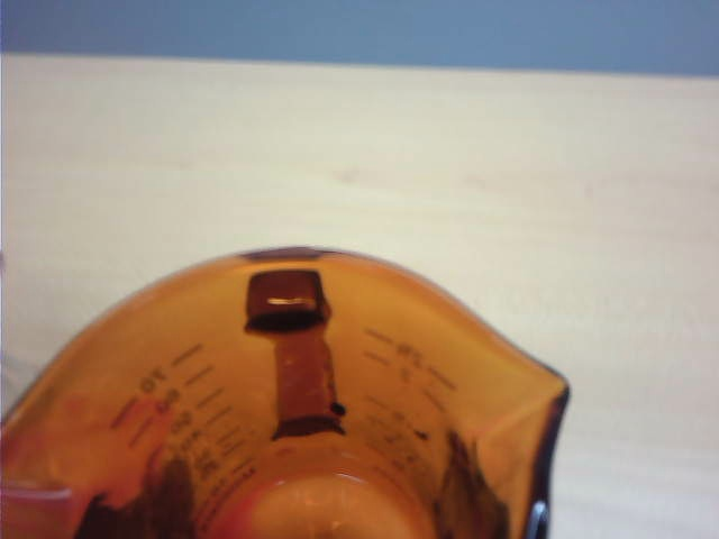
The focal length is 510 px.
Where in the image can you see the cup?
(282, 450)

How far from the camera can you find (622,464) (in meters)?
0.147

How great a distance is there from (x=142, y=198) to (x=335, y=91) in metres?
0.188

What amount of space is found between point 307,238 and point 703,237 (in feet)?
0.609

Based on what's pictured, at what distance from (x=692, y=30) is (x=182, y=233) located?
0.423 meters

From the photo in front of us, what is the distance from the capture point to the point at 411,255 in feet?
0.746

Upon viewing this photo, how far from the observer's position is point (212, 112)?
35.9 centimetres

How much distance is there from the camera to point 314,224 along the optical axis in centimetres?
24.7

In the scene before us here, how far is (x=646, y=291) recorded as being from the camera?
0.209 metres

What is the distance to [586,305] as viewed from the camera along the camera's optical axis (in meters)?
0.201

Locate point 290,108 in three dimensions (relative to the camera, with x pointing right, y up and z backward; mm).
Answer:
(-54, 115, -368)

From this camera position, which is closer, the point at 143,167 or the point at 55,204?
the point at 55,204

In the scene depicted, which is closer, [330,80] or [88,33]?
[330,80]

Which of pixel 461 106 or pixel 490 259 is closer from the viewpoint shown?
pixel 490 259

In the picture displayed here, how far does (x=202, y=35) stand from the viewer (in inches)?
18.06

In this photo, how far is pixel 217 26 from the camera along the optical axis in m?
0.454

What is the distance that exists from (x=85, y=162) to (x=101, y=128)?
0.050 m

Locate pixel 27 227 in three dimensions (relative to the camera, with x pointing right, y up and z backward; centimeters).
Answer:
(-16.1, 1.9, -24.4)
